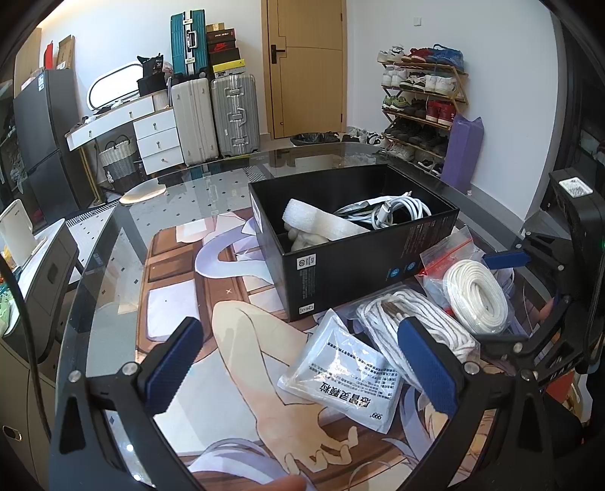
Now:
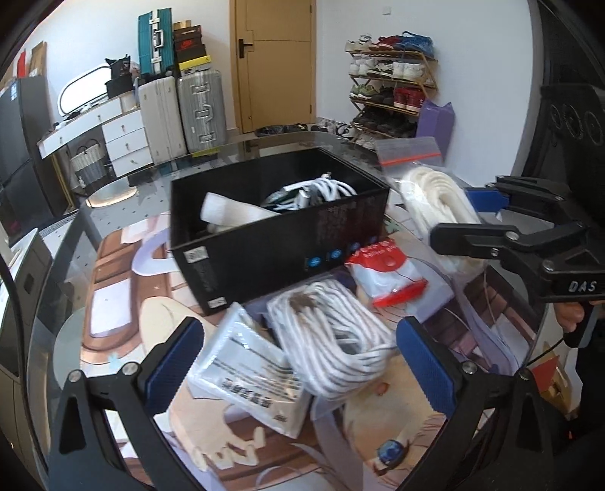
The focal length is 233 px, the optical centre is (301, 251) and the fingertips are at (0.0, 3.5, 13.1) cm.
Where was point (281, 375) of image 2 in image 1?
[376, 375]
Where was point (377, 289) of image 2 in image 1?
[448, 298]
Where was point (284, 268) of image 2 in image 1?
[369, 278]
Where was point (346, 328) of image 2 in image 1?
[434, 331]
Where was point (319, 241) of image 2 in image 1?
[403, 254]
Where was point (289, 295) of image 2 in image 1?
[379, 302]
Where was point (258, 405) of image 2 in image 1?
[357, 406]
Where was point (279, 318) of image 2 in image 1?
[374, 323]
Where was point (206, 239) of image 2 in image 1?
[317, 247]
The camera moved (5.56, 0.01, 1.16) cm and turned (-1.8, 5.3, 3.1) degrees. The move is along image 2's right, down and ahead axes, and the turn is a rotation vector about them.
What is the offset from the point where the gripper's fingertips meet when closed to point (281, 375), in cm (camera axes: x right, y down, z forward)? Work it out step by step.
Same point in image 1: (376, 375)
Lens distortion: too large to triangulate
Depth ≈ 13.1 cm
Right of the camera ≈ -1.2 cm
Down from the camera ≈ 7.8 cm
From the fingertips = (right, down, depth) - fingertips = (-1.2, 7.8, 13.1) - (0.0, 3.5, 13.1) = (-1.2, 4.3, 0.0) cm
Would the fingertips close on that exact spot? no
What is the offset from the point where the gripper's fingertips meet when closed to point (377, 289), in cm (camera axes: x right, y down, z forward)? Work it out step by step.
Same point in image 1: (448, 298)
Lens distortion: too large to triangulate
Depth ≈ 17.7 cm
Right of the camera ≈ 6.1 cm
Down from the camera ≈ 3.0 cm
From the fingertips = (right, down, depth) - fingertips = (6.1, 3.0, 17.7) - (0.0, 3.5, 13.1) = (6.1, -0.5, 4.6) cm
Would the fingertips close on that exact spot? no
